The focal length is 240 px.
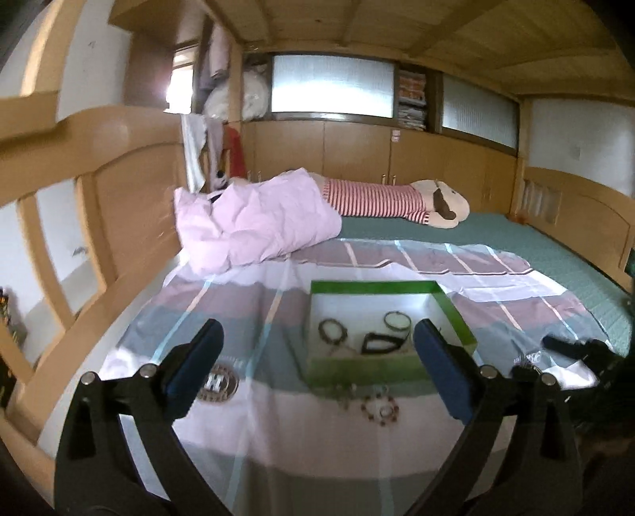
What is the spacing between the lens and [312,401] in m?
0.304

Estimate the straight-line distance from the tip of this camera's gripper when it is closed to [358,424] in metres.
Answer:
0.249

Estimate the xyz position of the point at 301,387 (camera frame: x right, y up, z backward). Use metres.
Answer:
(-0.024, -0.204, -0.326)

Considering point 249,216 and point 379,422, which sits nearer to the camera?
point 379,422

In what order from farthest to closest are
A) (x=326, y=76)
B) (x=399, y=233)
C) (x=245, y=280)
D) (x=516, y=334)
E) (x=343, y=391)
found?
(x=326, y=76) > (x=399, y=233) > (x=245, y=280) > (x=516, y=334) > (x=343, y=391)

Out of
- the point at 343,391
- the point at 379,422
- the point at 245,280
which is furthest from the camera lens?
the point at 245,280

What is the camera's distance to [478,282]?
1.977 ft

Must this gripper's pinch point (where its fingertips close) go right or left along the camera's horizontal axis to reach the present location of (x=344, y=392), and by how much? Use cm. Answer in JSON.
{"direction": "right", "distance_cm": 4.0}

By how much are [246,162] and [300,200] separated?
0.648 m

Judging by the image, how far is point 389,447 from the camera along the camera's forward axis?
231 millimetres

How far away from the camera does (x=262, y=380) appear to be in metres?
0.326

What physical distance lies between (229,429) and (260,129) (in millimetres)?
1316

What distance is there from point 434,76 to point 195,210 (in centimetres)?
156.9

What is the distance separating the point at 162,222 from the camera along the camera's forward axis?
1.868 ft

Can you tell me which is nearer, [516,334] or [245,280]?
[516,334]

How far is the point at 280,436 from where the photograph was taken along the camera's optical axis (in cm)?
24.7

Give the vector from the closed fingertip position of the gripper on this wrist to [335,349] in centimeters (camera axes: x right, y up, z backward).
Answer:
(3.1, -13.5, -27.2)

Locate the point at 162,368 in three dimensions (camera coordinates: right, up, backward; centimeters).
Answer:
(-5.5, -4.2, -6.7)

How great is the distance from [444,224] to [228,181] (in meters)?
0.988

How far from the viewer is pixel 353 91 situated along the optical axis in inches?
46.24

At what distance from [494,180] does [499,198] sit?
5.79 inches

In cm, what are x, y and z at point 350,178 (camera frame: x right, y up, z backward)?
(18.4, 41.2, -131.7)

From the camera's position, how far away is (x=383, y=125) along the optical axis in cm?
121.1

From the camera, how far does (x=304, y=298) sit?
0.543 metres

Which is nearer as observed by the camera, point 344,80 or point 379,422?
point 379,422

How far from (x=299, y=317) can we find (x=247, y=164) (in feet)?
3.469

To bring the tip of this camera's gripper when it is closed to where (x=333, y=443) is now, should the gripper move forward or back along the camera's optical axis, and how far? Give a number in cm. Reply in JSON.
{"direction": "forward", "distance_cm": 11.2}
